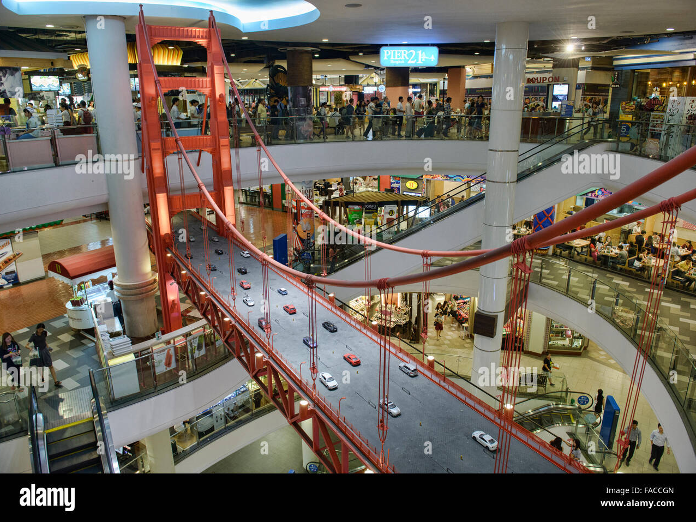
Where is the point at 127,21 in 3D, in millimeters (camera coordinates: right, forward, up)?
(-4994, 11521, 5418)

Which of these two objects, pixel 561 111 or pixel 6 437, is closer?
pixel 6 437

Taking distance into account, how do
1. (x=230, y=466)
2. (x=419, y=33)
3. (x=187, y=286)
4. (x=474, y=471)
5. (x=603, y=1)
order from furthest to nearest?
(x=230, y=466) > (x=419, y=33) > (x=187, y=286) > (x=603, y=1) > (x=474, y=471)

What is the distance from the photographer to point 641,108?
15950 mm

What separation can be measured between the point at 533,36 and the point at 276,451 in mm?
14167

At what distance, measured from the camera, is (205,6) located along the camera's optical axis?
1228 centimetres

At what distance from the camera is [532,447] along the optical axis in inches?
211

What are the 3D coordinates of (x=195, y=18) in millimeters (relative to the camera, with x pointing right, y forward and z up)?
(-3453, 11532, 5484)

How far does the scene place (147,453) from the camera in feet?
43.4

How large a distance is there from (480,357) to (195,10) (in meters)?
10.2

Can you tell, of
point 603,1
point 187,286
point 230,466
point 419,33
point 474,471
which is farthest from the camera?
point 230,466

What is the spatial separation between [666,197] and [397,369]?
7.40 meters

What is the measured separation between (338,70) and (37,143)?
2149 centimetres

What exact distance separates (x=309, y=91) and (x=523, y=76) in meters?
9.64

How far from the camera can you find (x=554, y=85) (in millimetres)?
22552

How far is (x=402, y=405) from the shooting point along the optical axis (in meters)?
6.10

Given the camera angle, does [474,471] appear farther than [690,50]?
No

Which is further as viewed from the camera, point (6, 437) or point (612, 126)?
point (612, 126)

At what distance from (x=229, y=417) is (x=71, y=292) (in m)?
6.92

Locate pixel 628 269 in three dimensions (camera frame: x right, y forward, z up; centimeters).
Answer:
(741, 1348, -22)

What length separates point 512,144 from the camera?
10.7m

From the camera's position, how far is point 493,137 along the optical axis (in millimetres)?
10694
